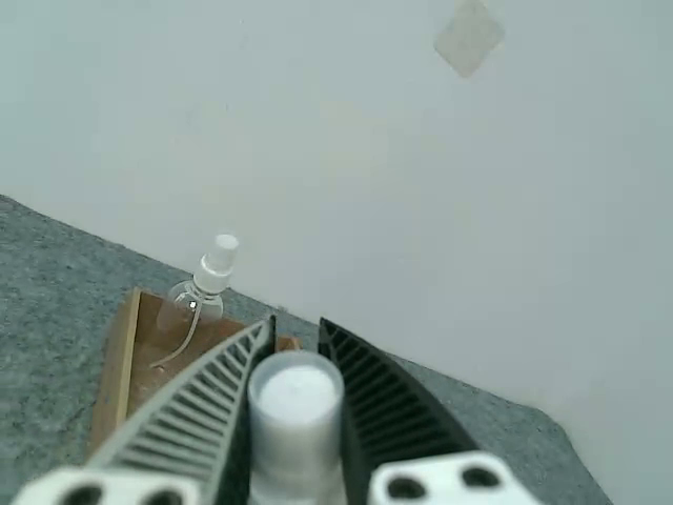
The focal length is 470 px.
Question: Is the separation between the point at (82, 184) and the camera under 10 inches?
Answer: No

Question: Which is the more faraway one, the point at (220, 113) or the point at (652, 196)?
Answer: The point at (652, 196)

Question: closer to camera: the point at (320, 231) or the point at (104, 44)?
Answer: The point at (104, 44)

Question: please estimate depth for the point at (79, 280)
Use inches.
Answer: Around 18.8 inches

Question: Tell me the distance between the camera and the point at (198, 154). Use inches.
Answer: Around 21.2 inches

